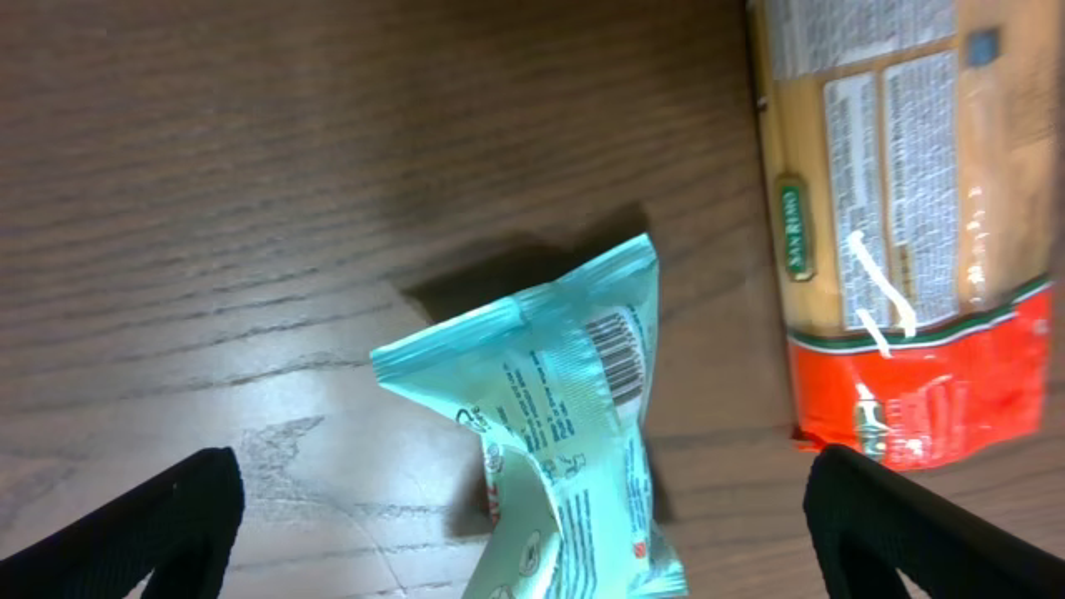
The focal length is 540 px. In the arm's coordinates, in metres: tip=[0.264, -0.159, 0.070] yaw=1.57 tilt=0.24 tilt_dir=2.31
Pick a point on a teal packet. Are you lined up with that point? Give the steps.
Teal packet: at (534, 366)
Where the gripper would land: (495, 387)
Error right in the picture ≈ 0.011 m
Error up in the picture ≈ 0.004 m
Picture right, in the arm's axes = (cos(yaw), sin(yaw)) = (cos(1.57), sin(1.57)) = (0.001, 1.000)
Picture up, in the arm's axes = (-sin(yaw), cos(yaw)) = (-1.000, 0.001)
Move = error right × picture right + error up × picture up = 0.011 × (0.001, 1.000) + 0.004 × (-1.000, 0.001) = (-0.004, 0.011) m
New position = tip + move = (0.264, -0.159) + (-0.004, 0.011) = (0.260, -0.148) m
Distance to move = √((-0.004)² + 0.011²) = 0.012 m
Lined up (within 0.02 m)? 0.012 < 0.02, so yes
